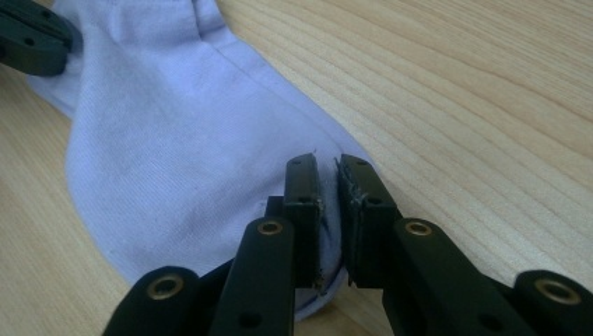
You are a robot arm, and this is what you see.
I want to know how far the spot at [193, 87] is from the camera. The camera is 12.0 cm from the spot at [193, 87].
How far does the spot at [312, 308] lie from the point of view of this shot? It's roughly 8.7 cm from the lens.
Which one is less deep in the scene, the sock @ [174, 156] or the spot at [220, 58]? Pretty sure it's the sock @ [174, 156].
Of the two, the spot at [554, 91] and the spot at [17, 121], which is closest to the camera? Should be the spot at [554, 91].
Is the spot at [548, 188] more distant from the camera than 4.8 cm? Yes
At what distance from the camera does the spot at [544, 58] appear? About 12.9 cm from the camera.
